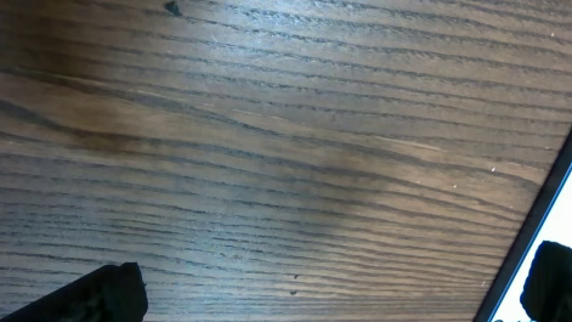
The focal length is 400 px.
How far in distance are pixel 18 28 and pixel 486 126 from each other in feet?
0.516

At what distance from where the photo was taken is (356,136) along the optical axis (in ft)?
0.459

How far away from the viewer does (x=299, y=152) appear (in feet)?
0.450

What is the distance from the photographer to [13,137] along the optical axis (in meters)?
0.115

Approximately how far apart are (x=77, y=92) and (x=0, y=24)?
23 millimetres

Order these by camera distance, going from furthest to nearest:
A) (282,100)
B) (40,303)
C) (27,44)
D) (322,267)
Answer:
(322,267) > (282,100) > (27,44) > (40,303)

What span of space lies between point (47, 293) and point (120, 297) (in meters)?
0.061

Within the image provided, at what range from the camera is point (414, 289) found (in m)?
0.179

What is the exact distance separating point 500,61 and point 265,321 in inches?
5.46

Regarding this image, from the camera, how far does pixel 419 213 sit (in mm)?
162

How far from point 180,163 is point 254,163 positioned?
0.024 m

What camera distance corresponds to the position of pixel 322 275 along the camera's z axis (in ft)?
0.531

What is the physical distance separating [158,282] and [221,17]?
9.3 centimetres

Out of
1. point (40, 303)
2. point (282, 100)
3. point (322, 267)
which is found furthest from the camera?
point (322, 267)

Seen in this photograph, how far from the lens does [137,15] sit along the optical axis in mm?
109

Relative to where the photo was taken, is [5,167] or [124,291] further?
[5,167]

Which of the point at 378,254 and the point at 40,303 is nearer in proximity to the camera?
the point at 40,303

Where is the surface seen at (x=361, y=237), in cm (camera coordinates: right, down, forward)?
(3.1, 3.1, 15.9)

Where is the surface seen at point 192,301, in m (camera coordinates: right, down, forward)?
(-0.034, 0.052, 0.151)

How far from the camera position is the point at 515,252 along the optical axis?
7.20 inches

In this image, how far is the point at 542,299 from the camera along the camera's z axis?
0.289ft

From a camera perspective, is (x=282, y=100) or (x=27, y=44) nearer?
(x=27, y=44)

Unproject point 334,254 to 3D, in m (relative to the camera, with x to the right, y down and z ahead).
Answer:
(0.020, 0.038, 0.159)
